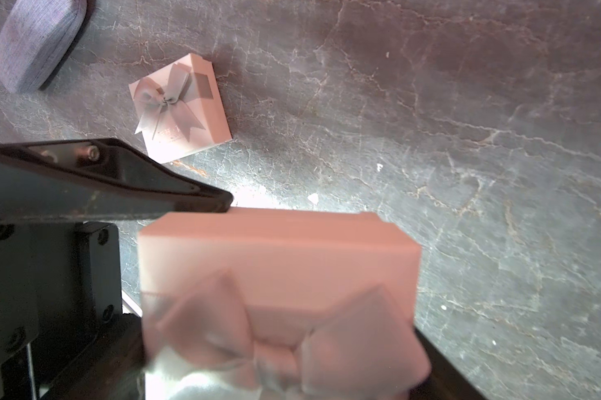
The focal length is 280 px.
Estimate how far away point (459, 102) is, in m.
0.195
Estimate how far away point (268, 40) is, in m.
0.240
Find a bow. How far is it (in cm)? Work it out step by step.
Location: (356, 364)
Opposite edges: (159, 335), (427, 358)
Span in the image = sqrt((427 - 159)^2 + (358 - 335)^2) = 269 px
Actual span: about 6.7 cm
Depth = focal length * actual span / span in the image = 280 * 6.7 / 269 = 7.0 cm
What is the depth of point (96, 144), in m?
0.124
